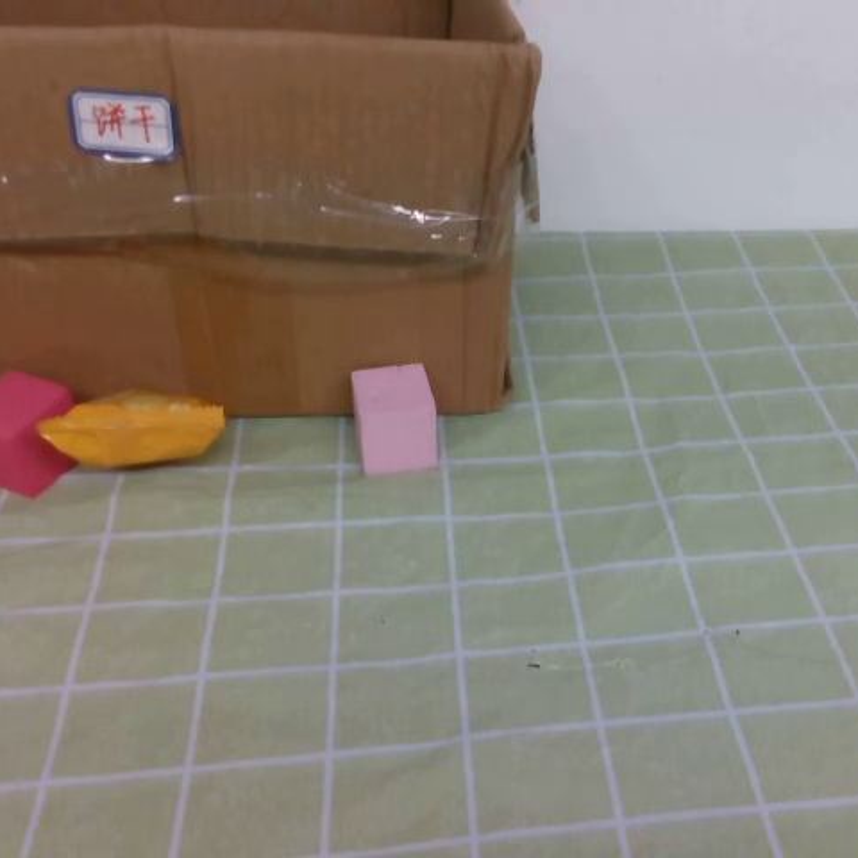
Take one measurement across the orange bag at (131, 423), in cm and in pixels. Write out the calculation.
Physical span ≈ 3.6 cm
Edges: (127, 393), (137, 465)
Span in the image = sqrt((137 - 127)^2 + (465 - 393)^2) = 73 px
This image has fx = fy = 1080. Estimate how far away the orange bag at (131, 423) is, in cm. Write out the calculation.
Depth = focal length * physical span / span in the image = 1080 * 3.6 / 73 = 53.3 cm
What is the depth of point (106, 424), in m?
0.498
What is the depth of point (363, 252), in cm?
49.3
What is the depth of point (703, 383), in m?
0.607
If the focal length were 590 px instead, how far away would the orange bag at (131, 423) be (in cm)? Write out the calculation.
Depth = focal length * physical span / span in the image = 590 * 3.6 / 73 = 29.1 cm
